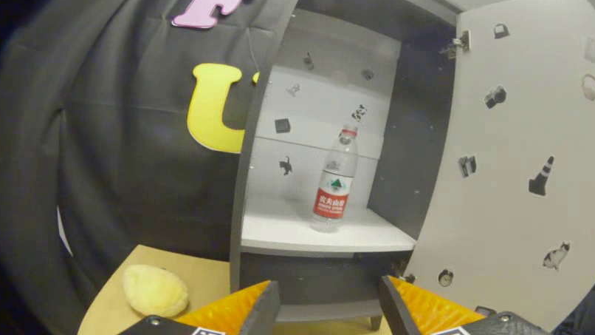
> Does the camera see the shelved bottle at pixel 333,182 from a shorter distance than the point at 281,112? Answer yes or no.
Yes.
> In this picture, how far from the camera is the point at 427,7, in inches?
14.0 in.
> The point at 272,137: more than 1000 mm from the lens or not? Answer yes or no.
No.
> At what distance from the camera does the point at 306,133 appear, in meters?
0.648 m.
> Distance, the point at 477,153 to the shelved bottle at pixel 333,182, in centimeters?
27.7 cm.
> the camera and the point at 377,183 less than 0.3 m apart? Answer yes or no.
No.
